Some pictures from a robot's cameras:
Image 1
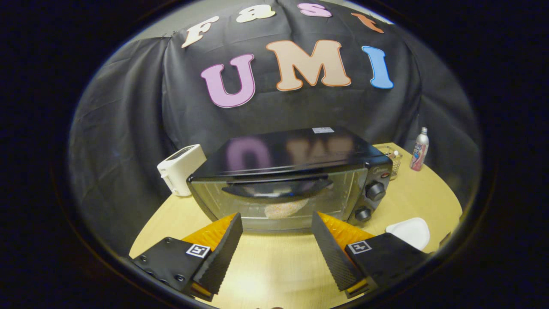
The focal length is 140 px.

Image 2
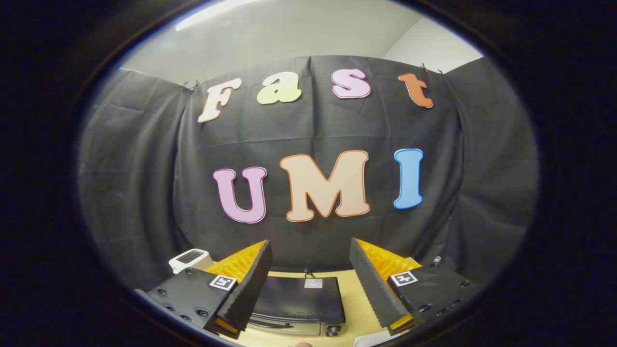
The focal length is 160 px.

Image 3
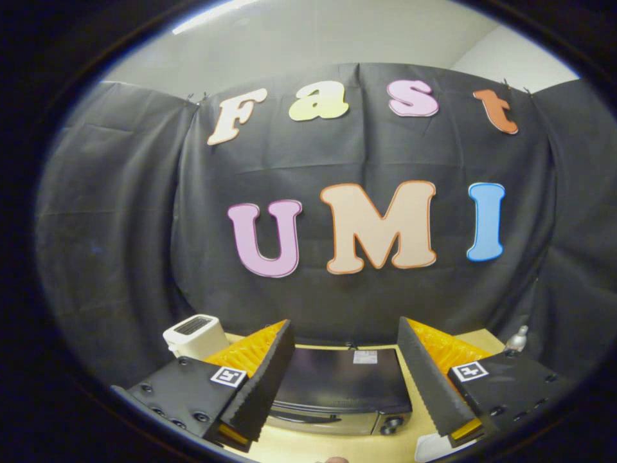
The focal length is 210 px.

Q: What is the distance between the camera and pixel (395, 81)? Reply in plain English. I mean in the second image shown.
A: 61.5 cm, roughly.
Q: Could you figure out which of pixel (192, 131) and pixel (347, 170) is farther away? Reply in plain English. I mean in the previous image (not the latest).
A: The farther one is pixel (192, 131).
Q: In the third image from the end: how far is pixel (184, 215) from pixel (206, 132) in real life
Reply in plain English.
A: Approximately 55.8 cm.
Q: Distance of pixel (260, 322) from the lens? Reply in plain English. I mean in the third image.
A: About 78.7 cm from the camera.
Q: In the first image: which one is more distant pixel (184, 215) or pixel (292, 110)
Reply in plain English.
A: Pixel (292, 110).
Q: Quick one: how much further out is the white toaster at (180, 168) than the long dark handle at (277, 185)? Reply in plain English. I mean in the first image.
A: Estimated 23.3 cm.
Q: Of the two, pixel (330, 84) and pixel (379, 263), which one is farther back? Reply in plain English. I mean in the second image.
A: Pixel (330, 84).
